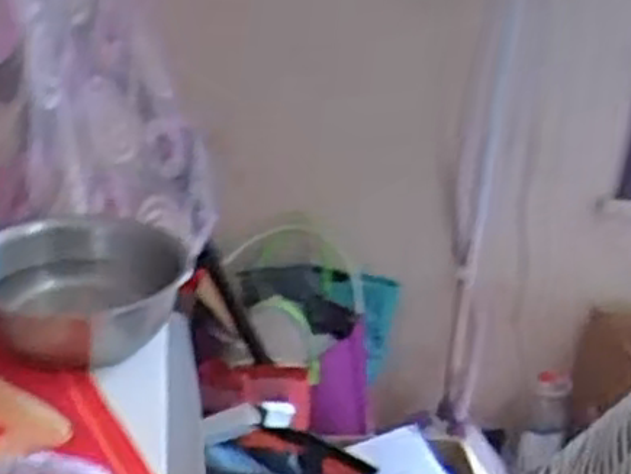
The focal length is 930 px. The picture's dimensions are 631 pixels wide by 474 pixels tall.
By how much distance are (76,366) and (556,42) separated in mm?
1276

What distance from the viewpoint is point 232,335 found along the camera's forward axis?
5.378ft

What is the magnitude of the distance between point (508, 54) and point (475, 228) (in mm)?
319

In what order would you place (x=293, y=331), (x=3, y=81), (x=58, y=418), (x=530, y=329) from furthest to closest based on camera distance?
(x=530, y=329), (x=293, y=331), (x=3, y=81), (x=58, y=418)

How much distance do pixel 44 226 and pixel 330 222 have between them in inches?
44.35

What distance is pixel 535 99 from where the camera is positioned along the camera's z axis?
1.806 metres

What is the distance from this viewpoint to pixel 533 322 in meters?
1.911

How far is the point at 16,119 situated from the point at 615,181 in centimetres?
142.8

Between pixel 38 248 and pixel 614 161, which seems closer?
pixel 38 248

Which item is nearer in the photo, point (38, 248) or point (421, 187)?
point (38, 248)

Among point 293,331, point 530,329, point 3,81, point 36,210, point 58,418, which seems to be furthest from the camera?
point 530,329

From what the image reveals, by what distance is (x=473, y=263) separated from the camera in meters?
1.837

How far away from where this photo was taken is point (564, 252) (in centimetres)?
190.6

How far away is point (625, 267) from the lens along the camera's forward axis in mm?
1933

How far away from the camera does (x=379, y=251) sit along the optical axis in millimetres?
2015

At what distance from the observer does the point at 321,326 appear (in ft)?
5.801

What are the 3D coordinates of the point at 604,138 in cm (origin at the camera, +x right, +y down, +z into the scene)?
(54.4, -18.2, 190.1)

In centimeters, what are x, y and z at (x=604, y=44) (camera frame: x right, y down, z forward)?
(51.5, -34.3, 182.4)

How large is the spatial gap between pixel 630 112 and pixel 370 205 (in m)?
0.517

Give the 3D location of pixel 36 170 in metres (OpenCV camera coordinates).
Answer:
(-0.257, -0.062, 0.850)

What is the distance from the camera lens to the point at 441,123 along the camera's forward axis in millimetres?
1822

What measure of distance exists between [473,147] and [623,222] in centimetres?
33.9

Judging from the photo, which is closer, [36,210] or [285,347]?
[36,210]
